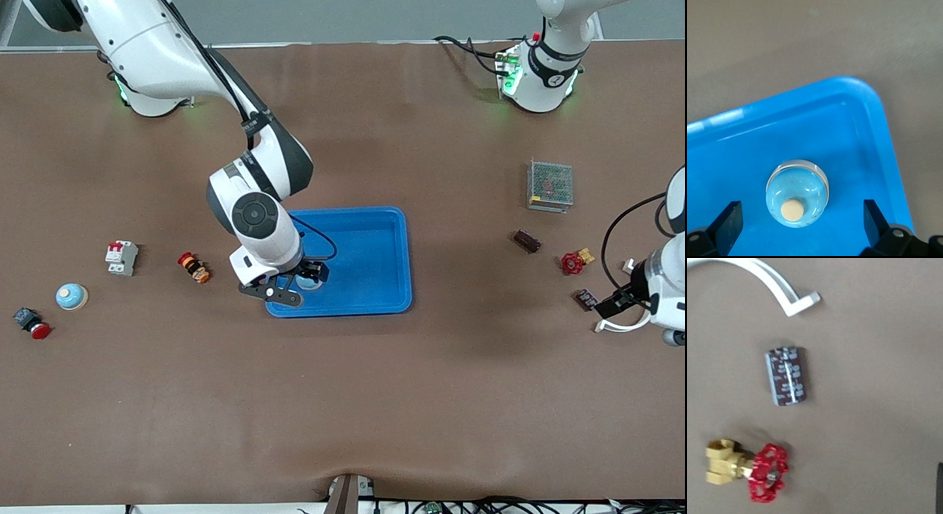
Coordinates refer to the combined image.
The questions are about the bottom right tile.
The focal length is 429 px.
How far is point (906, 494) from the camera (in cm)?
39.1
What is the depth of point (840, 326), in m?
0.38
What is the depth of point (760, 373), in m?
0.39
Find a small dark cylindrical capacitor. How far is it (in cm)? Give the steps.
Position in the image: (788, 375)
Opposite edges: (782, 348), (789, 404)
Apparent span = √((789 - 782)² + (404 - 348)²) = 56 px
Physical span ≈ 4.9 cm
Depth = focal length × physical span / apparent span = 429 × 4.9 / 56 = 37.5 cm
